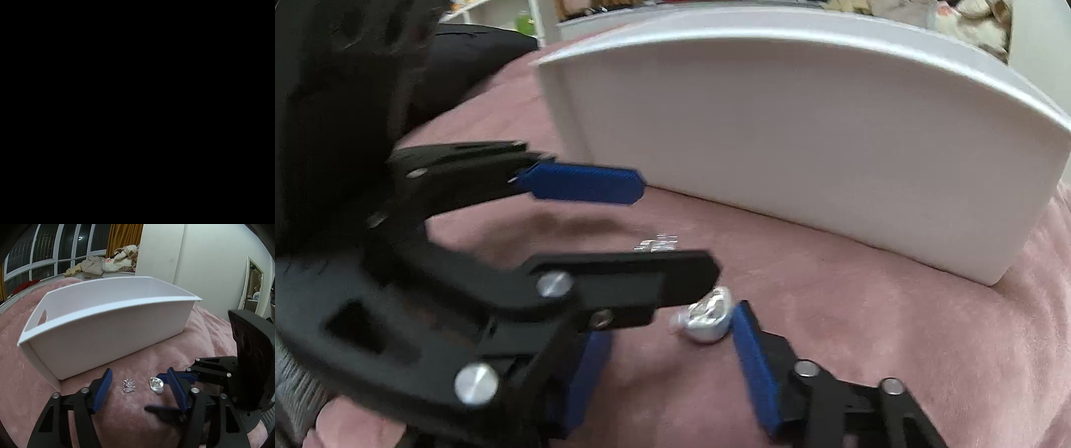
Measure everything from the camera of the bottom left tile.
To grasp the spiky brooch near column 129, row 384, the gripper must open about 0.016 m.
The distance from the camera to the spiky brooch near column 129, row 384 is 0.134 m.
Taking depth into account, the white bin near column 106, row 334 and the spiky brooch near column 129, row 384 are 0.072 m apart.
